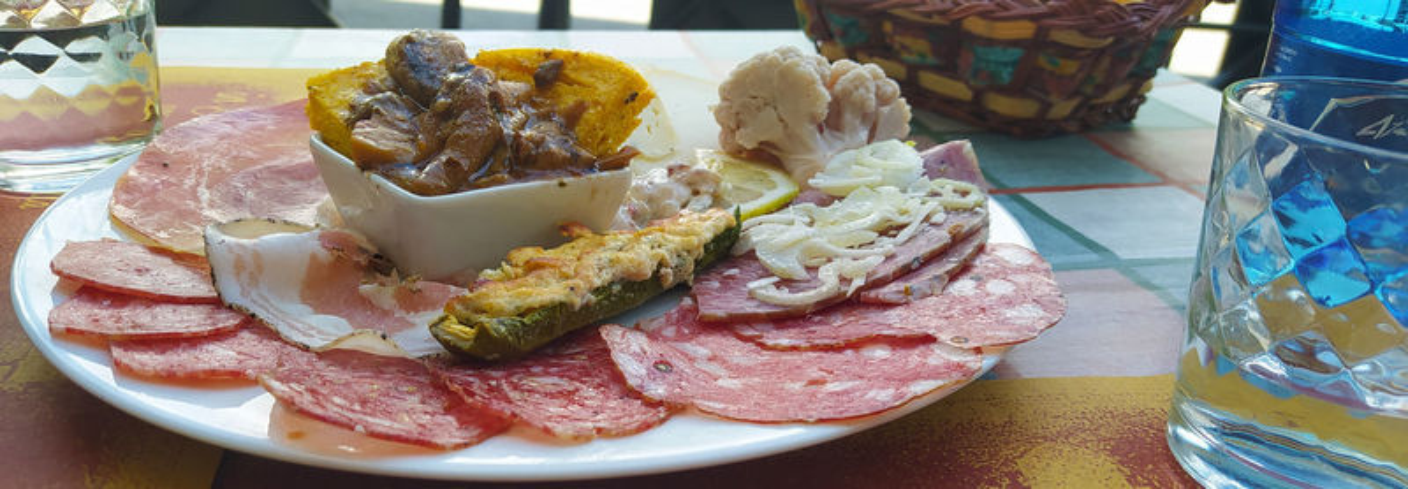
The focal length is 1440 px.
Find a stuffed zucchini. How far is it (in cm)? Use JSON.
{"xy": [578, 284], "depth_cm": 39.0}
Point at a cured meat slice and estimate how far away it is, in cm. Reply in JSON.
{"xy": [778, 375], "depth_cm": 37.4}
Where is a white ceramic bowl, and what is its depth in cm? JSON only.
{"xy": [463, 213], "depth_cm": 42.4}
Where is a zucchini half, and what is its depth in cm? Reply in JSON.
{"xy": [560, 317], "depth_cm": 38.1}
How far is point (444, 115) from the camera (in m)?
0.440
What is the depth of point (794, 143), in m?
0.546
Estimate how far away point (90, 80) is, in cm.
52.5
